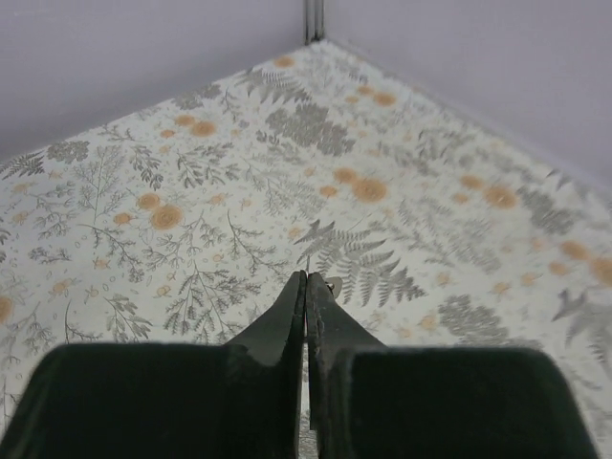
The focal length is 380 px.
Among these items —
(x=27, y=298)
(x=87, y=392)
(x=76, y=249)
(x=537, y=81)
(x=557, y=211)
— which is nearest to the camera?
(x=87, y=392)

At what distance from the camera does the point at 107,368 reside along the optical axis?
0.033m

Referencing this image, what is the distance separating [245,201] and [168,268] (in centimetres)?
12.8

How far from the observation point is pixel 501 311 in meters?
0.390

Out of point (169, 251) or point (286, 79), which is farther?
point (286, 79)

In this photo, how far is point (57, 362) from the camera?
3.4 cm

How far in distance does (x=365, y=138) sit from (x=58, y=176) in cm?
44.3

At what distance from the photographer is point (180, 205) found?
483 millimetres

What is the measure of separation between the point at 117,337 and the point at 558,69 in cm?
61.7

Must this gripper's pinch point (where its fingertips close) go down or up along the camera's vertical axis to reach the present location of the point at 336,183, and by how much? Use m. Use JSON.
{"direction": "up", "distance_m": 0.087}

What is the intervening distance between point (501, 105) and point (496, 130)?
0.037m

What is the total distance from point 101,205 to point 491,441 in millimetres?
538

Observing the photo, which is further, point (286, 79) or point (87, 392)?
point (286, 79)

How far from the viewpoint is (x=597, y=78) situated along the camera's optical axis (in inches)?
17.91

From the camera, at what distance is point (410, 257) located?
0.432m

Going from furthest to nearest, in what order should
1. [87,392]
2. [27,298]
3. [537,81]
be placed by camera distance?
1. [537,81]
2. [27,298]
3. [87,392]

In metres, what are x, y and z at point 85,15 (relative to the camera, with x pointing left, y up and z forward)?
(0.329, 0.321, 0.545)

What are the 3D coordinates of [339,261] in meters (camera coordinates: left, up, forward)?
(-0.035, -0.032, 0.429)

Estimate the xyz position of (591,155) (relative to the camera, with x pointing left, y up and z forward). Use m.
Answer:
(-0.383, 0.106, 0.502)

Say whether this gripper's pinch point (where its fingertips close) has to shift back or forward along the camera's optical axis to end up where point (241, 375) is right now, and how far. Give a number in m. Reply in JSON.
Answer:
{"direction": "back", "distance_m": 0.116}

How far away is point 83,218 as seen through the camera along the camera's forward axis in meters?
0.469

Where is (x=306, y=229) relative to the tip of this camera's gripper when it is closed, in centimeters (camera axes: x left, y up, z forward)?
(0.3, 2.3, 30.8)

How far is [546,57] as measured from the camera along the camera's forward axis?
19.17 inches

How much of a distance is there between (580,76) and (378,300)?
0.387 metres

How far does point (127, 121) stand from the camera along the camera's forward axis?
594 millimetres

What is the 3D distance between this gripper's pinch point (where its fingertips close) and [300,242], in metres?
0.297

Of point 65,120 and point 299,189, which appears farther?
point 65,120
